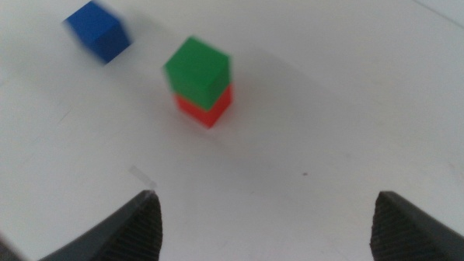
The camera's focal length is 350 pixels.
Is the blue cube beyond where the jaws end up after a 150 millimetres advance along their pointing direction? yes
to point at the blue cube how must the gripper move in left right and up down 193 millimetres to the left and 25 millimetres up
